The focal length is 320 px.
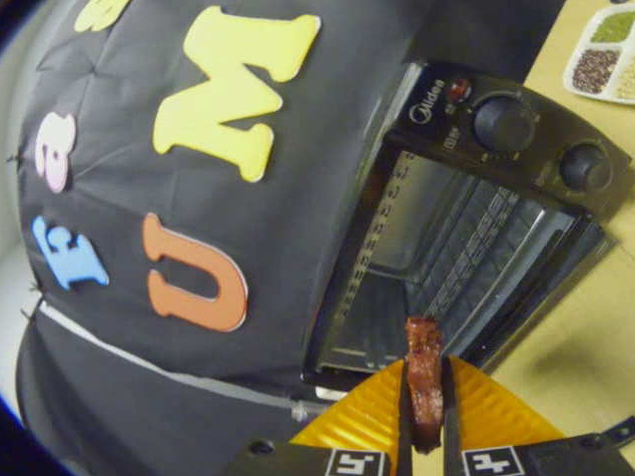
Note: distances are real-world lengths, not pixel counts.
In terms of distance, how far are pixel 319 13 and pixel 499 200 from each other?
1.636ft

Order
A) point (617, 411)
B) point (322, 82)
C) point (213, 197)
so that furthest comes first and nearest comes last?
1. point (213, 197)
2. point (322, 82)
3. point (617, 411)

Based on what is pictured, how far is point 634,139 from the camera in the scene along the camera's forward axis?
16.3cm

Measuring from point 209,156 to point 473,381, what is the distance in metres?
0.65

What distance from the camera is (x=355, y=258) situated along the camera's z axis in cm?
22.4

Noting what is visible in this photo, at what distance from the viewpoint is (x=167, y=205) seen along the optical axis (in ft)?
2.25

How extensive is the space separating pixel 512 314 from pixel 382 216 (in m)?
0.17

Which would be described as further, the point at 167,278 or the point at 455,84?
the point at 167,278

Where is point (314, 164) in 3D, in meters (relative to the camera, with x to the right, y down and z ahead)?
(-0.012, -0.154, 0.582)

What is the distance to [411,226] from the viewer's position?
0.47 meters

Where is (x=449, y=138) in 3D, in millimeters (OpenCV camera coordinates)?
(72, -67, 165)

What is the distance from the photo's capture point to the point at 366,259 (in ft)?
0.73

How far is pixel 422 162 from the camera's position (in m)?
0.19

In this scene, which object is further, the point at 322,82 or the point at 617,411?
the point at 322,82

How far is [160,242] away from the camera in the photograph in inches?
28.78

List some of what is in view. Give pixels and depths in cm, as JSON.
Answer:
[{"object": "black toaster oven", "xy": [479, 212], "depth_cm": 32.4}]

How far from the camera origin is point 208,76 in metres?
0.55

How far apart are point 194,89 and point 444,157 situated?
1.978 ft
